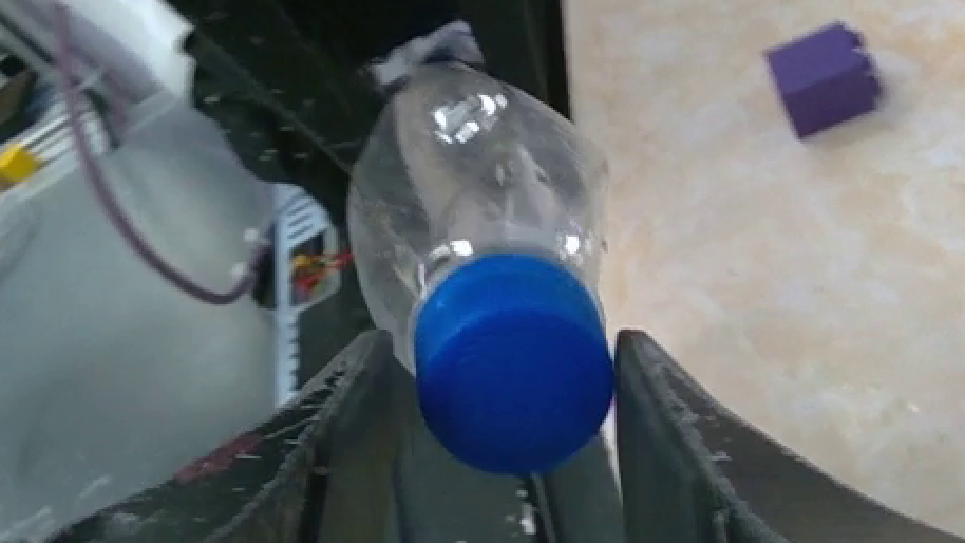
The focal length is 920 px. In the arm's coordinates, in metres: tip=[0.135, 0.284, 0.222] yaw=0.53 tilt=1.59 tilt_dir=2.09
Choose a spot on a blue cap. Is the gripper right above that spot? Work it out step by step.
Blue cap: pixel (507, 336)
Spot straight below the gripper: (506, 351)
Offset right in the image ≈ 0.009 m
Offset up in the image ≈ -0.009 m
Image right, in the arm's axes = (cos(yaw), sin(yaw)) = (cos(0.53), sin(0.53)) = (0.863, 0.506)
Image up, in the arm's axes = (-sin(yaw), cos(yaw)) = (-0.506, 0.863)
Move = offset right × image right + offset up × image up = 0.009 × (0.863, 0.506) + (-0.009) × (-0.506, 0.863) = (0.012, -0.003) m
Goal = tip + move = (0.135, 0.284) + (0.012, -0.003) = (0.147, 0.281) m
Length of the move = √(0.012² + (-0.003)²) = 0.012 m
Lined up (within 0.02 m)? 0.012 < 0.02, so yes
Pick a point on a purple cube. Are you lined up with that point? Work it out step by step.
Purple cube: pixel (824, 81)
Spot straight below the gripper: (506, 351)
Offset right in the image ≈ 0.057 m
Offset up in the image ≈ 0.228 m
Image right, in the arm's axes = (cos(yaw), sin(yaw)) = (cos(0.53), sin(0.53)) = (0.863, 0.506)
Image up, in the arm's axes = (-sin(yaw), cos(yaw)) = (-0.506, 0.863)
Move = offset right × image right + offset up × image up = 0.057 × (0.863, 0.506) + 0.228 × (-0.506, 0.863) = (-0.066, 0.226) m
Goal = tip + move = (0.135, 0.284) + (-0.066, 0.226) = (0.069, 0.510) m
Length of the move = √((-0.066)² + 0.226²) = 0.235 m
Lined up (within 0.02 m)? 0.235 ≥ 0.02, so no
